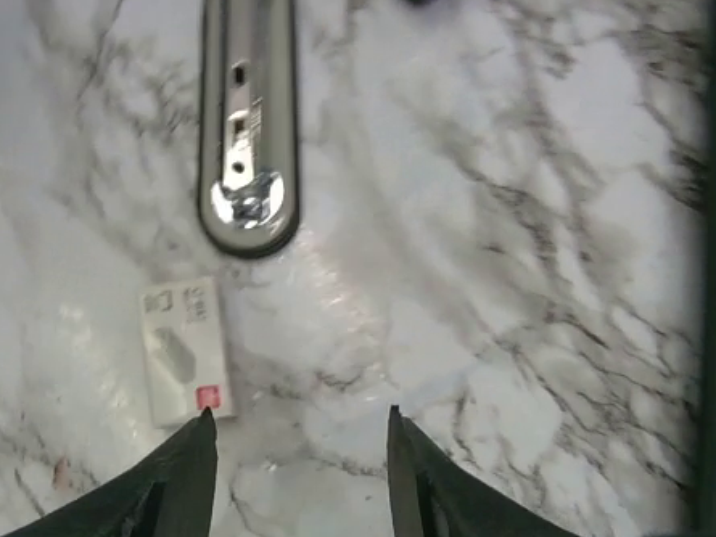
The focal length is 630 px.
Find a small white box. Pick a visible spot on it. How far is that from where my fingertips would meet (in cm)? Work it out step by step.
Where the fingertips would meet: pixel (300, 432), depth ≈ 14.9 cm
Small white box: pixel (184, 341), depth ≈ 24.8 cm
Forward = object depth − fingertip depth = 24.8 − 14.9 = 9.9 cm
Right of the fingertips ≈ -5.0 cm
Down from the fingertips ≈ -2.2 cm
Straight-line distance = √(forward² + right² + down²) = √(9.9² + (-5.0)² + (-2.2)²) = 11.3 cm
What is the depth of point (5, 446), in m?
0.252
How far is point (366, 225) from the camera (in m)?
0.258
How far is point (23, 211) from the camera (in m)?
0.263
